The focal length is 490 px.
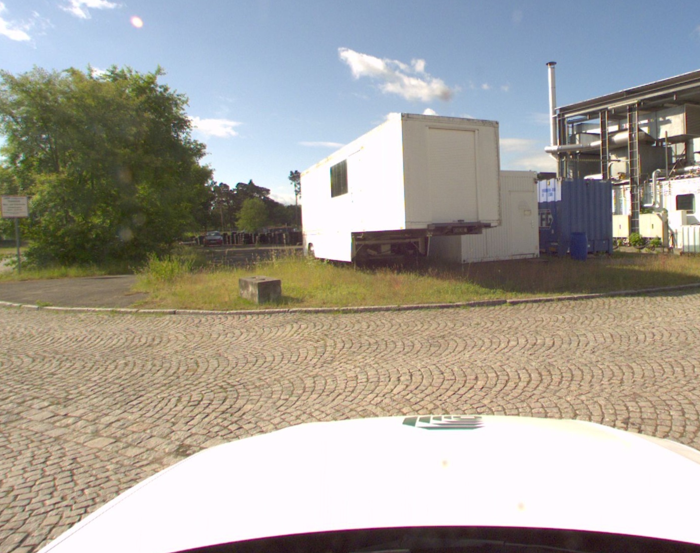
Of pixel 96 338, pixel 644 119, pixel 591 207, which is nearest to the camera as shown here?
pixel 96 338

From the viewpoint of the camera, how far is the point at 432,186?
10.4 metres

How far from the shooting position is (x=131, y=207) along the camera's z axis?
23058mm

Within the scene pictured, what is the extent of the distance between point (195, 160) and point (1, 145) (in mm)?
13315

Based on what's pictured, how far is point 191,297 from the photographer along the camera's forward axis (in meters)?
11.5

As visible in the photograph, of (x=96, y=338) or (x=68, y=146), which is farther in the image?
(x=68, y=146)

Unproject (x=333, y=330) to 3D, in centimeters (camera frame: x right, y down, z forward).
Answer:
(-18, 81, 774)

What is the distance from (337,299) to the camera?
9990mm

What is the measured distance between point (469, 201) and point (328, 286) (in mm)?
3798

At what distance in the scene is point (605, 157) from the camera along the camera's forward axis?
20109 mm

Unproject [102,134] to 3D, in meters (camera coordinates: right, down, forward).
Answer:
(-10.57, -6.24, 23.19)

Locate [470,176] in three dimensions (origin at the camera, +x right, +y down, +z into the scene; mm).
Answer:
(2809, -2250, 10660)

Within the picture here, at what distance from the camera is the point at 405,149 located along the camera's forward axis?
397 inches

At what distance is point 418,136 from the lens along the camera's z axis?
1015 cm

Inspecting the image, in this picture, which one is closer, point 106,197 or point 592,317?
point 592,317

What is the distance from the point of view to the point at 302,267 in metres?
16.3

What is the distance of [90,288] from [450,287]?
11.0 m

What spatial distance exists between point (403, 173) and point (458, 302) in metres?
2.99

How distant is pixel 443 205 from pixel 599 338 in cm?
528

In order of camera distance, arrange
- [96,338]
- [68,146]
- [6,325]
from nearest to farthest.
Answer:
[96,338] < [6,325] < [68,146]

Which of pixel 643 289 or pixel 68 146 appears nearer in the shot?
pixel 643 289

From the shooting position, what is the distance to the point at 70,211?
22996 mm

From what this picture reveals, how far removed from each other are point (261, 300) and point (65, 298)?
598 centimetres
